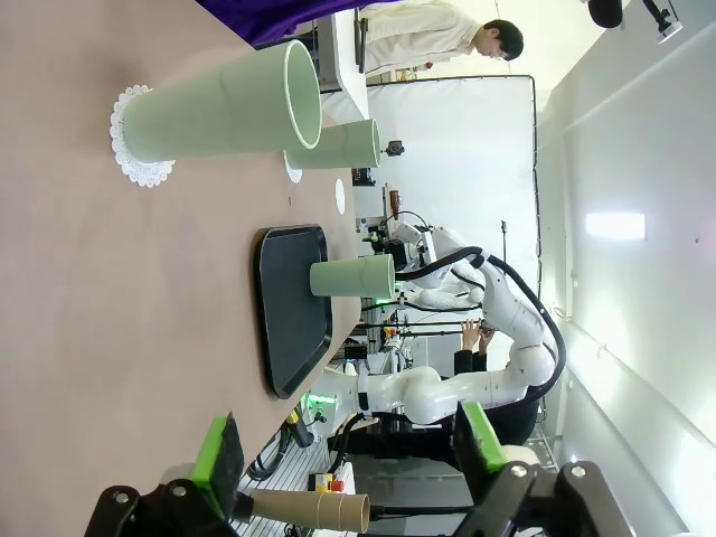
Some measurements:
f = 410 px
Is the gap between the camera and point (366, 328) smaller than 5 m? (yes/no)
Yes.
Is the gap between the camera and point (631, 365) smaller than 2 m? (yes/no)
No.
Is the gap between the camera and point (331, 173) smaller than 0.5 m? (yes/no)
No.
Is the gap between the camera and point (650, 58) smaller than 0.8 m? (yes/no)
No.
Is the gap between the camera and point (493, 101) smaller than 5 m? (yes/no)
Yes.
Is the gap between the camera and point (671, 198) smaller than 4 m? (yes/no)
Yes.
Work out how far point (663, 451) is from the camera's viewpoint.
1.9 m.
